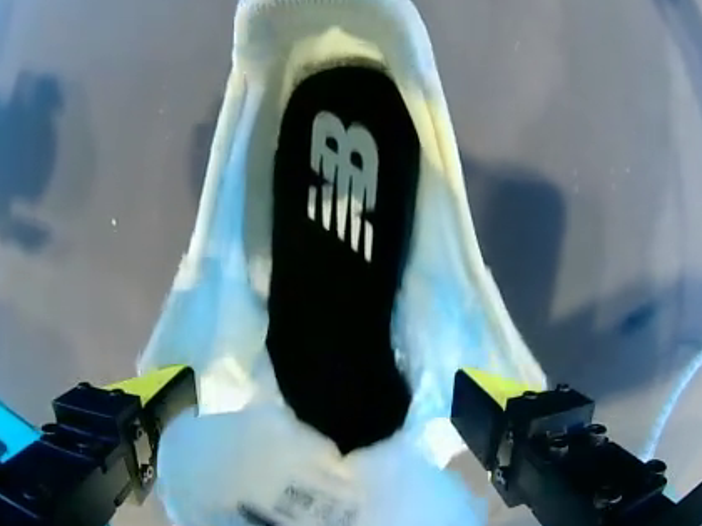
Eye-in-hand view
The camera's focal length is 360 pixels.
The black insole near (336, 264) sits 5.9 inches from the camera.
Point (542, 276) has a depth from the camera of 7.7 inches.
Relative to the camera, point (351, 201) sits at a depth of 5.6 inches.
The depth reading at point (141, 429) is 2.7 inches.
